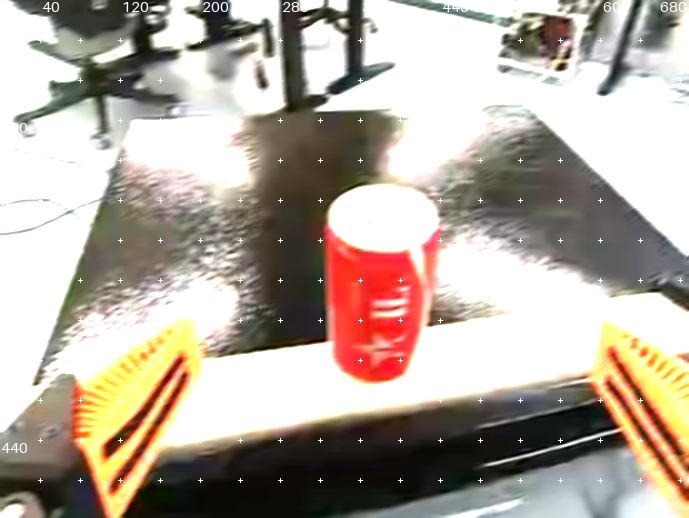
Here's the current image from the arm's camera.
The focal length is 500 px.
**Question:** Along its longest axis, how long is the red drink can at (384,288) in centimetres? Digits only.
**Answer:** 11.1

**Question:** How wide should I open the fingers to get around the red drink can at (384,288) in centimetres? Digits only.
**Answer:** 5.2

